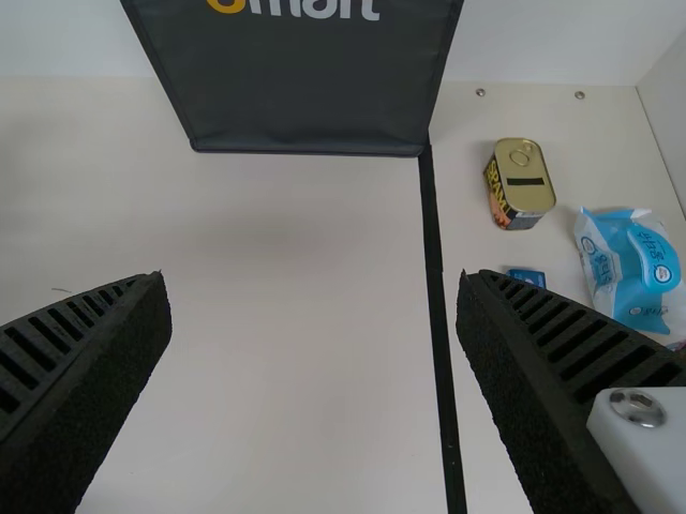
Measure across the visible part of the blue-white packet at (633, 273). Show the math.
Real span ≈ 13.3 cm
Opposite edges: (617, 211), (648, 331)
Apparent span = √((648 − 617)² + (331 − 211)²) = 124 px
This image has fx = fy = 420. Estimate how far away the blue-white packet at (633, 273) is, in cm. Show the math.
Depth = focal length × real span ÷ apparent span = 420 × 13.3 ÷ 124 = 45.0 cm
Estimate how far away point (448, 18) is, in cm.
37.7
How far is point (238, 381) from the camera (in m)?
0.417
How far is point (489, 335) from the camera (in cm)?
9.2
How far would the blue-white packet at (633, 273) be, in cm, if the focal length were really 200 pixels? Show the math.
Depth = focal length × real span ÷ apparent span = 200 × 13.3 ÷ 124 = 21.5 cm
